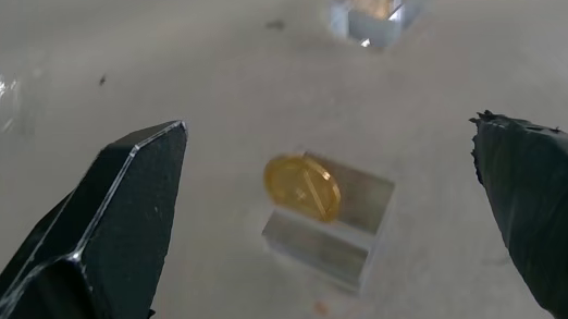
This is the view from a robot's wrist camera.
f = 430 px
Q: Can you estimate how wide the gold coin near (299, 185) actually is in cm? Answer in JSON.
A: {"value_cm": 1.7}
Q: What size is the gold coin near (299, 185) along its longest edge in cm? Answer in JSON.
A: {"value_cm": 2.4}
